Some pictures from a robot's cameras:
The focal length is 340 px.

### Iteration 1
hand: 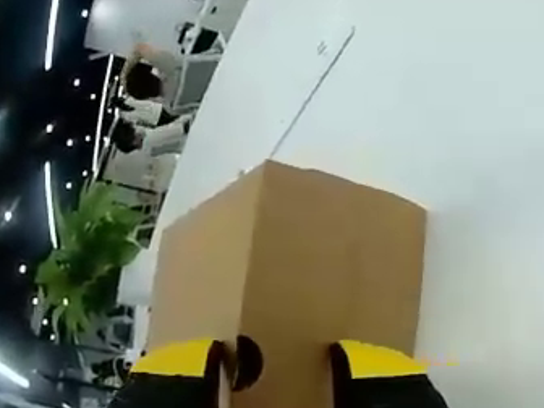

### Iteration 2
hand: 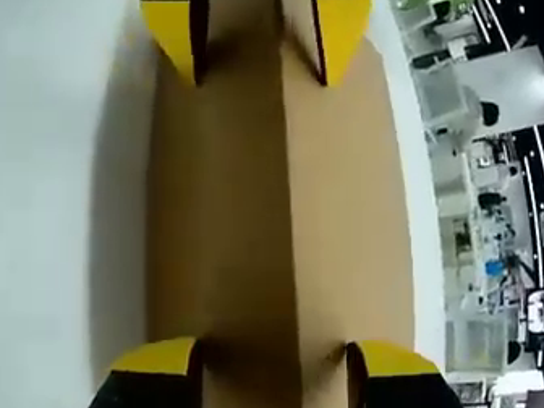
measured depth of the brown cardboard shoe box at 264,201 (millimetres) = 116
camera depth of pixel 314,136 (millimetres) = 132
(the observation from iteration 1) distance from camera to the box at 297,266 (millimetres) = 120
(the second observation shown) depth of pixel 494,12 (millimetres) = 4018
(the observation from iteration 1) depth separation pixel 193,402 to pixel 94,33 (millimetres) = 4331
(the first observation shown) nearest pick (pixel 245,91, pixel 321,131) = pixel 321,131
